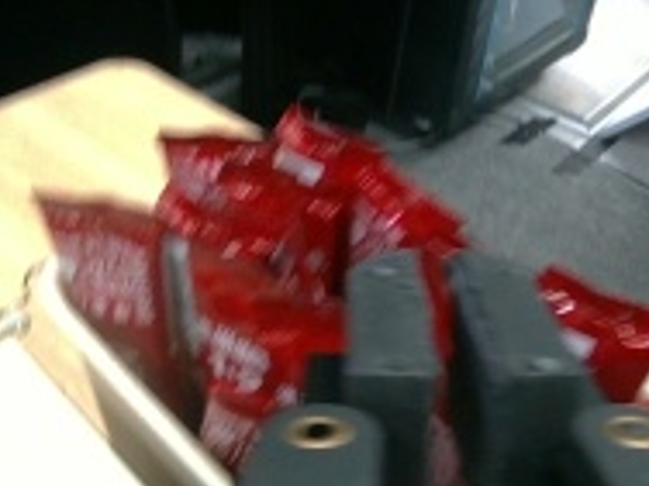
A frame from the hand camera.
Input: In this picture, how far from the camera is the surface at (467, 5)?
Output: 1.32 meters.
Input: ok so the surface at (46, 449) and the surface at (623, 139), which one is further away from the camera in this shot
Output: The surface at (623, 139).
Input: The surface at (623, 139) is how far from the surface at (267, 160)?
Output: 1.65 meters.
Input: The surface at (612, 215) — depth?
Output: 1.45 meters.
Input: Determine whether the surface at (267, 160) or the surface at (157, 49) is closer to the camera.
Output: The surface at (267, 160).
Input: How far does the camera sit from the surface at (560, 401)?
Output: 0.07 meters.
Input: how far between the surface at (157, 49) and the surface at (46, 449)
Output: 1.36 meters.
